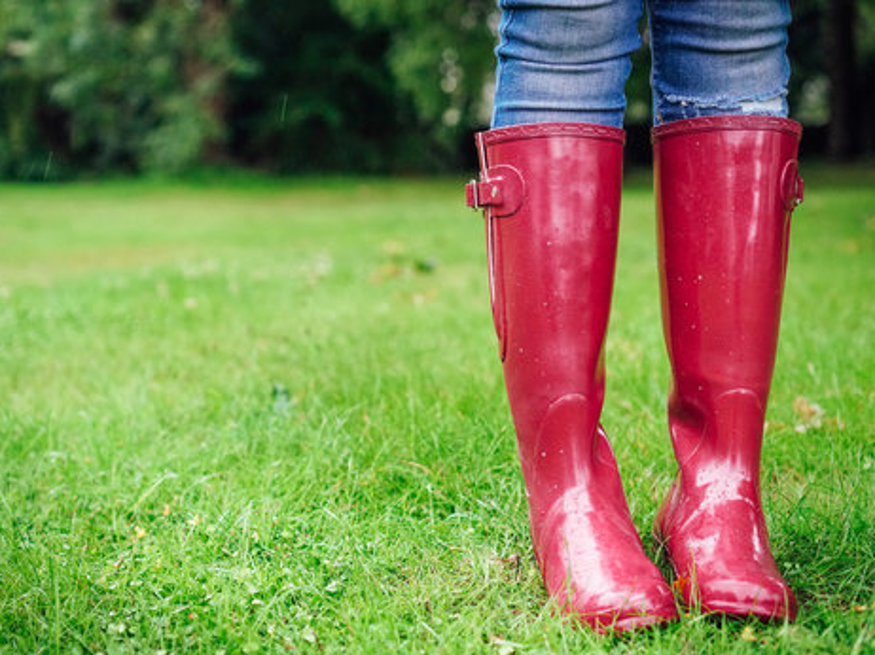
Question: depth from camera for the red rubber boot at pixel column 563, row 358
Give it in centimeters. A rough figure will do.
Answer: 104 centimeters

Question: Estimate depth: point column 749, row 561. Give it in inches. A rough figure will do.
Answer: 39 inches

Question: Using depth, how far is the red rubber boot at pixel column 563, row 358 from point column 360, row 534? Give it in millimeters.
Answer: 241 millimeters

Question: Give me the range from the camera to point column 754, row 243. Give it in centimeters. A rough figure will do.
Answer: 104 centimeters

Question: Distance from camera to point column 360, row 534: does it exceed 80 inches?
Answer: No

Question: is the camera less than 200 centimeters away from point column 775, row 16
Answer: Yes

